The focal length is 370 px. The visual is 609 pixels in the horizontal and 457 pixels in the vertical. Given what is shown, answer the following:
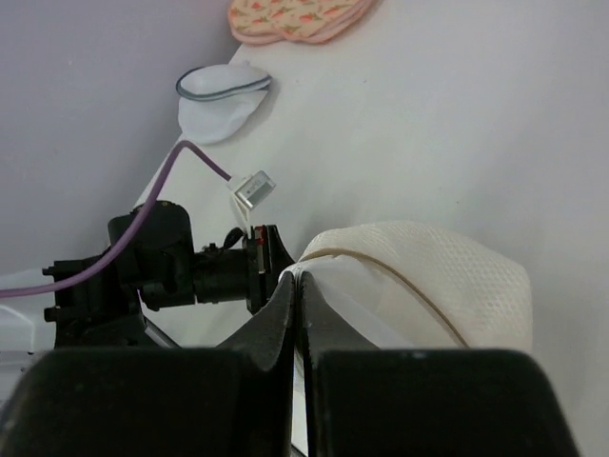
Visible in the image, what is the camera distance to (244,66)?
2.228 ft

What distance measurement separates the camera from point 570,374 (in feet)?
1.136

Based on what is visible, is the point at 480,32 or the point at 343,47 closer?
the point at 480,32

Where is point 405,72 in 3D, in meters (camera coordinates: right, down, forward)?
(0.158, -0.240, 0.568)

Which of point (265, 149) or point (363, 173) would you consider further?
point (265, 149)

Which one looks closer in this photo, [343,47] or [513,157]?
[513,157]

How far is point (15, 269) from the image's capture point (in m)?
0.641

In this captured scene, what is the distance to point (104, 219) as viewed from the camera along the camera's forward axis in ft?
2.408

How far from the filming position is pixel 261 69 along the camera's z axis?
0.714 m

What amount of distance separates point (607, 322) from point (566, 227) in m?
0.102

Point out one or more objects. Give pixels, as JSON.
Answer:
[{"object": "bra", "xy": [380, 304]}, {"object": "cream mesh", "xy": [447, 272]}]

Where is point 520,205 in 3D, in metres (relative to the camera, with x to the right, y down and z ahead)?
(0.249, -0.028, 0.423)

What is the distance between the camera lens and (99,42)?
24.39 inches

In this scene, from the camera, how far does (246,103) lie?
2.088ft

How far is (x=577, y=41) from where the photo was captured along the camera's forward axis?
474 mm

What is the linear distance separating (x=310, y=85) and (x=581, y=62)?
0.383 metres

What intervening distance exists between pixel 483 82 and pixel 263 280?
40.4 cm

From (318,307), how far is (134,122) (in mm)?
729
